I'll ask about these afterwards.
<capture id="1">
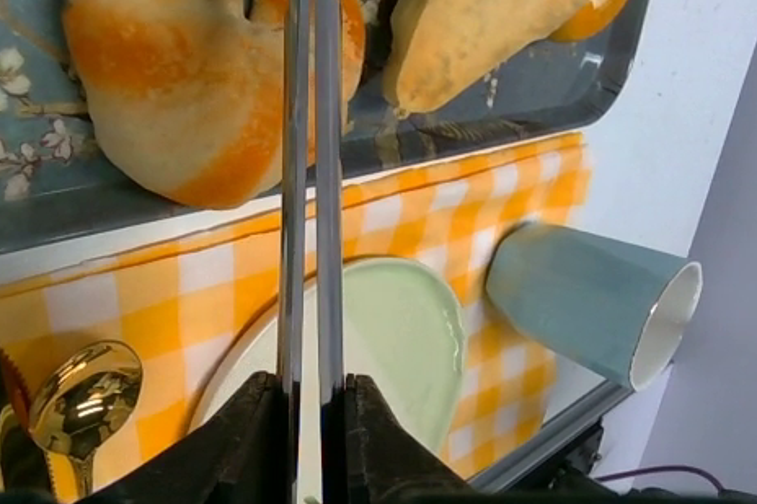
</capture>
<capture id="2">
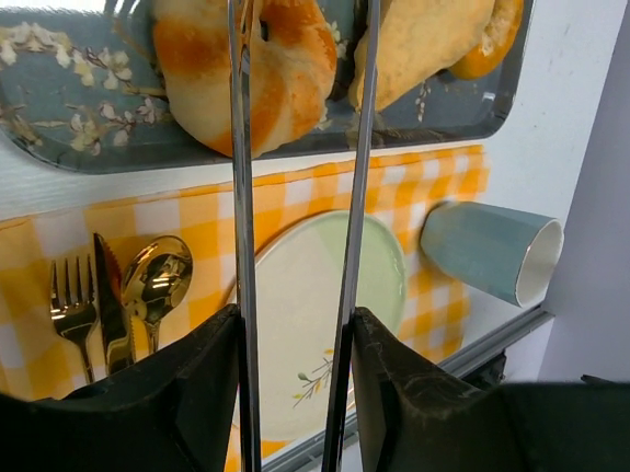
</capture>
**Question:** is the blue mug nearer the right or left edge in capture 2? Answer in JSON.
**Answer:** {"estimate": "right"}

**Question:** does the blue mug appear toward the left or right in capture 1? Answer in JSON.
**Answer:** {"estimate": "right"}

